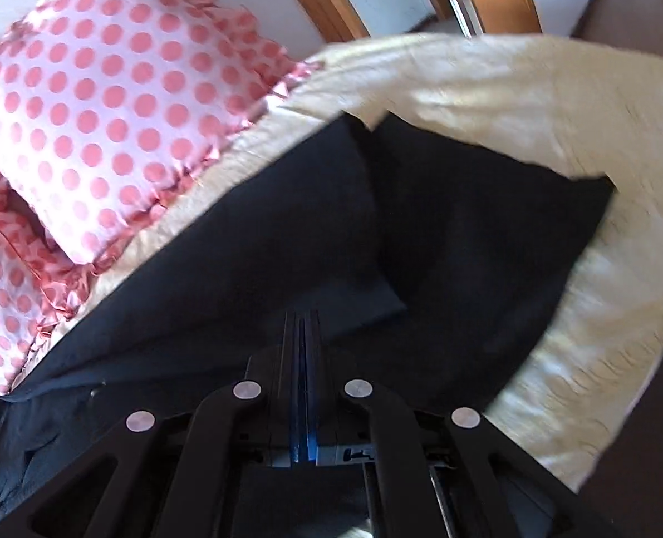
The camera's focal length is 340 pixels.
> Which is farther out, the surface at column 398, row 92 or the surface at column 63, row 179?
The surface at column 63, row 179.
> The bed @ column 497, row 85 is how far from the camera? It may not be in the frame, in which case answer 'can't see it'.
20.3 centimetres.
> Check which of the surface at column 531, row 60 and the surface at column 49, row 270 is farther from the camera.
The surface at column 49, row 270.
